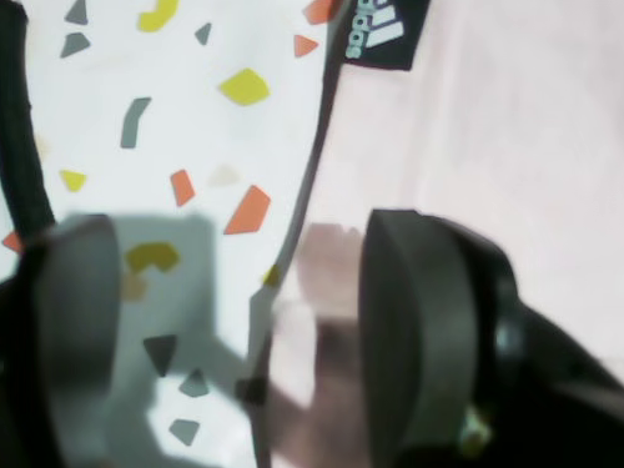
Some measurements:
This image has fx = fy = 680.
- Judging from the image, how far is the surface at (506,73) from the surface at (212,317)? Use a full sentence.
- The distance of the surface at (506,73) from the surface at (212,317) is about 9.1 cm.
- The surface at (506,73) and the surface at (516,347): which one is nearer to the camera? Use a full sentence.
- Looking at the surface at (506,73) and the surface at (516,347), the camera sits closer to the surface at (516,347).
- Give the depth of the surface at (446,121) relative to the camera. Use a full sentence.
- Along the camera's viewing axis, the surface at (446,121) is 16.9 cm out.
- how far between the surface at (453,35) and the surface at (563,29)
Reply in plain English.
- Straight-line distance, the surface at (453,35) to the surface at (563,29): 2.5 cm.
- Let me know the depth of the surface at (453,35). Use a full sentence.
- In camera coordinates, the surface at (453,35) has a depth of 17.4 cm.
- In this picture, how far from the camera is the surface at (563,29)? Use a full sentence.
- The distance between the lens and the surface at (563,29) is 17.2 cm.
